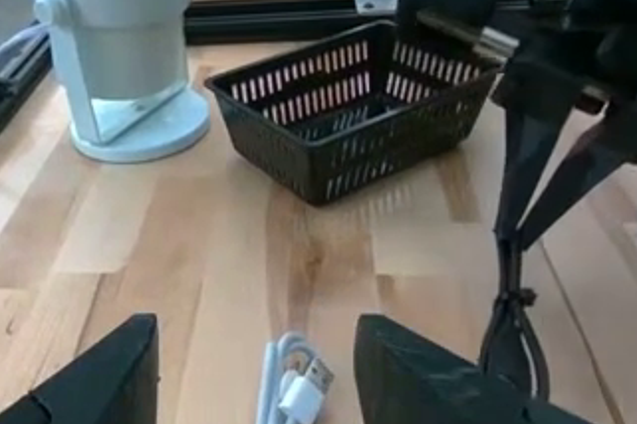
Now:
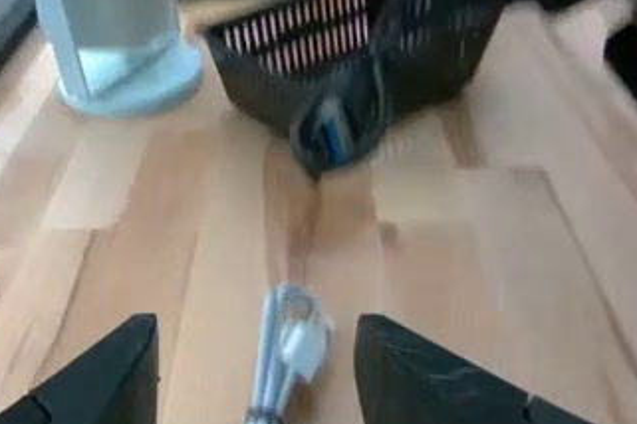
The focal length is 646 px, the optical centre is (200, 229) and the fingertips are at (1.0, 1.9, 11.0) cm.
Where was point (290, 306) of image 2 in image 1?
[291, 355]
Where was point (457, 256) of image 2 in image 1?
[450, 309]
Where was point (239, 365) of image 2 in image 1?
[240, 414]
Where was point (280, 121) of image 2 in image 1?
[284, 171]
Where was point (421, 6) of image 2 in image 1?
[420, 64]
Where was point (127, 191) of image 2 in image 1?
[136, 236]
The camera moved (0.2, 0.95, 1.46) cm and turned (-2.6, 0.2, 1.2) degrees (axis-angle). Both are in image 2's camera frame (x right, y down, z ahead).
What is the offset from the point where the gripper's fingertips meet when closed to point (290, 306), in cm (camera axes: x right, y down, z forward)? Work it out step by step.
Same point in image 1: (291, 355)
Lens distortion: small, but there's too little parallax to triangulate reliably
Estimated depth ~ 26.0 cm
Right of the camera = (x - centre x) * depth / focal length = (290 - 200) * 26.0 / 646 = 3.6 cm
Down from the camera = (y - centre y) * depth / focal length = (306 - 229) * 26.0 / 646 = 3.1 cm
Offset = (right, down, depth) - fingertips = (3.6, 3.1, 26.0) - (1.0, 1.9, 11.0) = (2.6, 1.2, 15.0) cm
Between the fingers? no
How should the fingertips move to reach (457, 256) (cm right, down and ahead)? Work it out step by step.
Same point in image 1: (450, 309)
Lens distortion: small
With the camera's turn undone = (450, 309) rotated by (2.6, -0.2, -1.2) degrees = (448, 274)
Parallax in y = 274 - 256 = 18 px
Pixels from centre = 274 - 229 = 45 px
Depth = (focal length * move down - pixels from centre * move ahead) / parallax = (646 * 0.95 - 45 * 1.46) / 18 = (613.7 - 65.7) / 18 = 548 / 18 = 30.4 cm
Right of the camera = (x - centre x) * depth / focal length = (457 - 200) * 30.4 / 646 = 12.1 cm
Down from the camera = (y - centre y) * depth / focal length = (256 - 229) * 30.4 / 646 = 1.3 cm
Offset = (right, down, depth) - fingertips = (12.1, 1.3, 30.4) - (1.0, 1.9, 11.0) = (11.1, -0.6, 19.4) cm
Between the fingers? no
